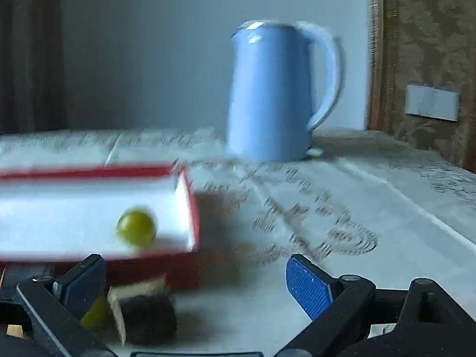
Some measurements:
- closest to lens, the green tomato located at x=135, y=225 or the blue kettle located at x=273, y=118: green tomato
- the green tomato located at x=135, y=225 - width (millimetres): 33
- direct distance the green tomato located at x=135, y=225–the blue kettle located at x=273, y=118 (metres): 0.32
